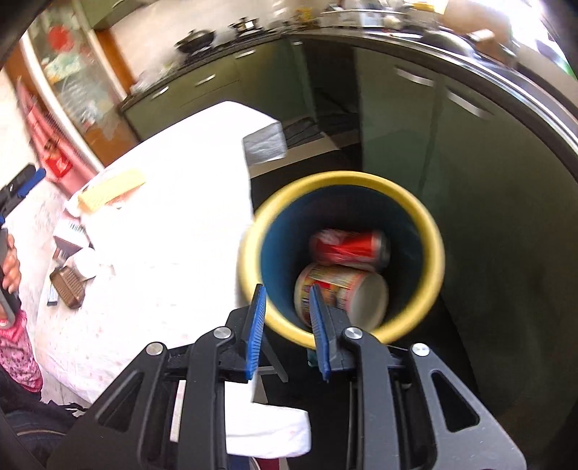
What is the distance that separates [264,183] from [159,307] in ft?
3.936

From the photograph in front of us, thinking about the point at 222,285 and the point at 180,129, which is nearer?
the point at 222,285

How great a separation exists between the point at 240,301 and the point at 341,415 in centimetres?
71.2

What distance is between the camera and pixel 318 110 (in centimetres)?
127.6

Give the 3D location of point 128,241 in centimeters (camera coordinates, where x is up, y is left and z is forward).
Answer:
(-0.7, 23.7, 27.1)

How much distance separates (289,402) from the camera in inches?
26.04

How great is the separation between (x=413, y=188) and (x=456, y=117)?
0.342 metres

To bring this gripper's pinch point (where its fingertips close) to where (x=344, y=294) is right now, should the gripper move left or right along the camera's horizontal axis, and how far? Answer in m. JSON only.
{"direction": "right", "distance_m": 0.081}

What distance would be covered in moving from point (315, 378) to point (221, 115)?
862 millimetres

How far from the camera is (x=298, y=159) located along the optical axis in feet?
4.545

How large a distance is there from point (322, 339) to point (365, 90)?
85.7 cm

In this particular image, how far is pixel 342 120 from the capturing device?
0.997m

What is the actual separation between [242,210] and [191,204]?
0.266 feet

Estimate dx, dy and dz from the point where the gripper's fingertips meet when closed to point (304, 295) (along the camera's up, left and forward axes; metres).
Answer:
(-0.051, -0.026, 0.198)

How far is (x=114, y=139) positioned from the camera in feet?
3.345

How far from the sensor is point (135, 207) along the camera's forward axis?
31.4 cm

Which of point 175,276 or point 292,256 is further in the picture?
point 292,256

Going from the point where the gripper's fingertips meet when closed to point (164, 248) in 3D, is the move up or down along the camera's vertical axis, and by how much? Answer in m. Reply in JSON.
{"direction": "up", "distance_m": 0.022}

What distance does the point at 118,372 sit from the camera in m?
0.160

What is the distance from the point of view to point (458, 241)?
0.491m

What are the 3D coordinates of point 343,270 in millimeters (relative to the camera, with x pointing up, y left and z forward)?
(-50, -85, 328)

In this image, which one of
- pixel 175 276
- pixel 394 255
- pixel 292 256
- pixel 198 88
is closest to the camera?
pixel 175 276

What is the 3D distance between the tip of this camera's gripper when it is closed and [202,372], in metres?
0.078

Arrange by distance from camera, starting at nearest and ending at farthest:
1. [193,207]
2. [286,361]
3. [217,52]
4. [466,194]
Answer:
1. [193,207]
2. [466,194]
3. [286,361]
4. [217,52]

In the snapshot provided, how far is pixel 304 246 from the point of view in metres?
0.362

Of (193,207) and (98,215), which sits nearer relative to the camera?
(193,207)

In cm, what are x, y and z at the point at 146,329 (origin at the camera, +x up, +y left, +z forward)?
(-9.8, 14.7, 18.5)
